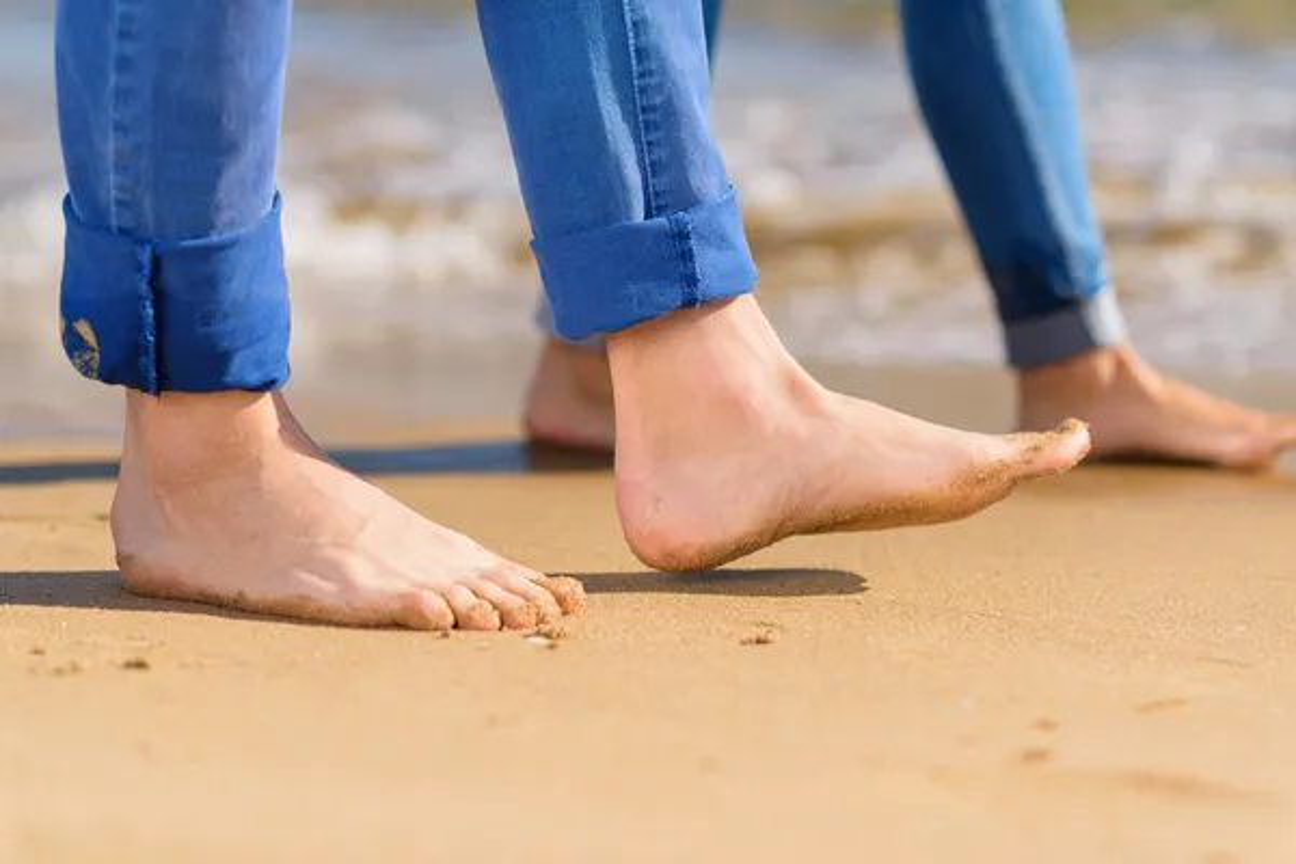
The distance from the camera to the rolled jeans cuff at pixel x=178, y=307 comes out to 5 feet.
The distance from the camera to pixel x=981, y=37 comes out to 7 feet.
Pixel x=102, y=147 and pixel x=957, y=135 differ in depth, and the closer of them is pixel x=102, y=147.
The distance between the lens and pixel x=258, y=735 is 5 feet.
